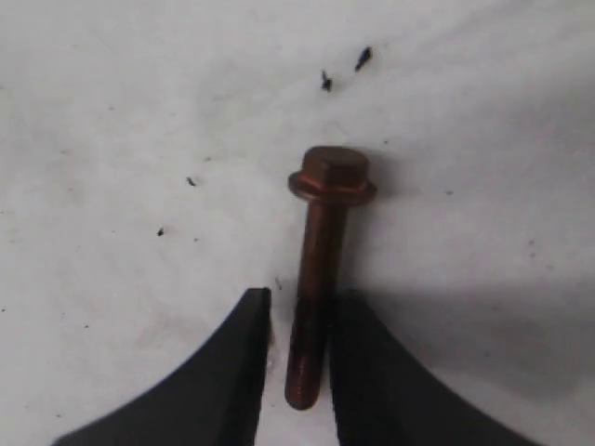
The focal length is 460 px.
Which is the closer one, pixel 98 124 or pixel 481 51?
pixel 481 51

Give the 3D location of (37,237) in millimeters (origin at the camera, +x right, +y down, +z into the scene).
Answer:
(-92, 12, 162)

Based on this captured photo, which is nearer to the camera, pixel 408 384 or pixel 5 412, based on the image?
pixel 408 384

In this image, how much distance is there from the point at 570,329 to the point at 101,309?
0.457 ft

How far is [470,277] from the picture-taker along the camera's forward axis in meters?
0.105

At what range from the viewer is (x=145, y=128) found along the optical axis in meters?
0.132

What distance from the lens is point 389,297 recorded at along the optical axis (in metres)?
0.114

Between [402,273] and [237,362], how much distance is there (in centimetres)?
4.8

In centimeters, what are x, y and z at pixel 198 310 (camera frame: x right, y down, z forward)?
(-3.1, 3.3, 14.0)

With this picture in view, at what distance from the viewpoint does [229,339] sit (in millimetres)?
90

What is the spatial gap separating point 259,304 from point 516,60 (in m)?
0.075

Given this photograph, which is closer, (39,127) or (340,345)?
(340,345)

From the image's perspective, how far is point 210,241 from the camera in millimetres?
132

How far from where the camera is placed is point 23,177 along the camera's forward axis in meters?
0.158

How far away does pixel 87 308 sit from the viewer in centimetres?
16.0

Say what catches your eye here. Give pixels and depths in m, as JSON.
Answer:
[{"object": "copper bolt", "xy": [325, 231], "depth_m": 0.104}]

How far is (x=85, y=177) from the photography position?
14.6cm

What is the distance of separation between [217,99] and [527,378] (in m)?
0.101
